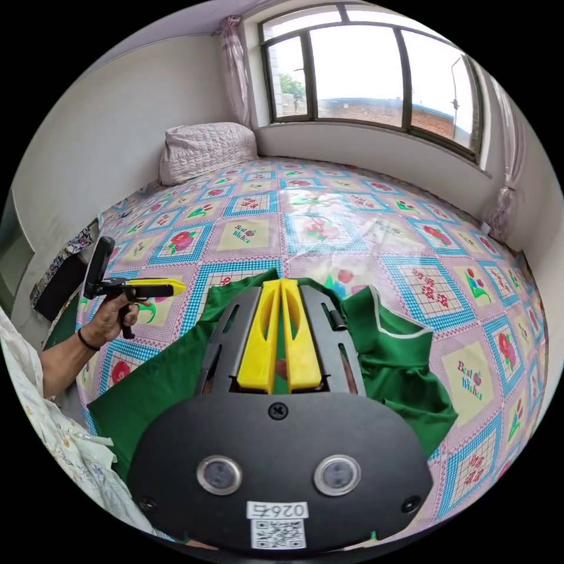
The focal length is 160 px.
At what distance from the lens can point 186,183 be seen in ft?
4.53

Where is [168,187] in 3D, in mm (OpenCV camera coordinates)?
(-1323, -1112, 1430)

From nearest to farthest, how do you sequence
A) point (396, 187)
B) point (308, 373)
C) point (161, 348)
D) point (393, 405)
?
1. point (308, 373)
2. point (393, 405)
3. point (161, 348)
4. point (396, 187)

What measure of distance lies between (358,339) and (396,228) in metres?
0.54

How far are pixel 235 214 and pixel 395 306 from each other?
28.73 inches

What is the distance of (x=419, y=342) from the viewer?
26.4 cm

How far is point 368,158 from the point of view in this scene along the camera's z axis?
1137 mm

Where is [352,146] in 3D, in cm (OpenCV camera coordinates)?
(63.9, -128.8, 113.9)

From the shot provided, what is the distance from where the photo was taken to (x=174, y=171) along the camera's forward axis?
130.3 centimetres

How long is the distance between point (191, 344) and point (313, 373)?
1.163ft

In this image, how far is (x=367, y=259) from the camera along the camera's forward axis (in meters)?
0.47

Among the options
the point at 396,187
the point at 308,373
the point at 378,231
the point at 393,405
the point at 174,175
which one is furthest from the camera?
the point at 174,175

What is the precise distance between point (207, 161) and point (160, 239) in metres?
1.42

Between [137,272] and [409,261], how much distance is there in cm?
103.0

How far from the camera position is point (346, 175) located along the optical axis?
107.9 centimetres

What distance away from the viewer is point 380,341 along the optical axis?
291 millimetres

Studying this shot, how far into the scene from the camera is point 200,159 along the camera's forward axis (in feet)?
4.51

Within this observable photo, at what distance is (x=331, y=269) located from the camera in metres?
0.45

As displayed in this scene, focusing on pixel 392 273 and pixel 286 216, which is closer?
pixel 392 273

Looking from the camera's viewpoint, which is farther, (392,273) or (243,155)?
(243,155)

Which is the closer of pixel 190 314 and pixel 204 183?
pixel 190 314

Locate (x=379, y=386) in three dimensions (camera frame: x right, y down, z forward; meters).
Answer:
(0.178, 0.190, 0.241)

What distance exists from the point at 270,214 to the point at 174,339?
60.3cm
